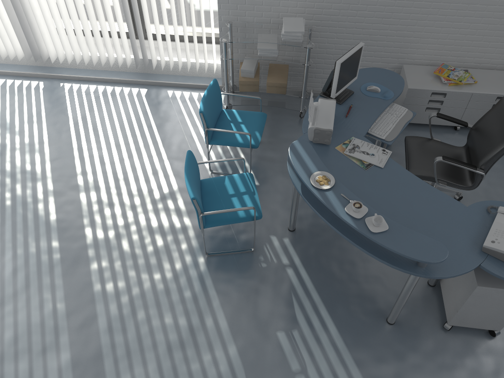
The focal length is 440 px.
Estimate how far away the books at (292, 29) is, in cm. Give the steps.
Edge pixels: (282, 28), (304, 28)
Actual size ≈ 20.9 cm
Size in the image = 304 - 282 = 22 px
Distance = focal length * actual size / size in the image = 440 * 20.9 / 22 = 418.0 cm
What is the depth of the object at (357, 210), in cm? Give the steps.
Edge pixels: (350, 200), (366, 213)
Actual size ≈ 12.4 cm
Size in the image = sqrt((366 - 350)^2 + (213 - 200)^2) = 21 px
Distance = focal length * actual size / size in the image = 440 * 12.4 / 21 = 259.8 cm
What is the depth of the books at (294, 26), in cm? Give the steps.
Edge pixels: (282, 25), (304, 25)
Actual size ≈ 20.8 cm
Size in the image = 304 - 282 = 22 px
Distance = focal length * actual size / size in the image = 440 * 20.8 / 22 = 416.0 cm
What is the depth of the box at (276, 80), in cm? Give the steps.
Edge pixels: (278, 63), (276, 93)
Actual size ≈ 31.3 cm
Size in the image = sqrt((278 - 276)^2 + (93 - 63)^2) = 30 px
Distance = focal length * actual size / size in the image = 440 * 31.3 / 30 = 459.1 cm
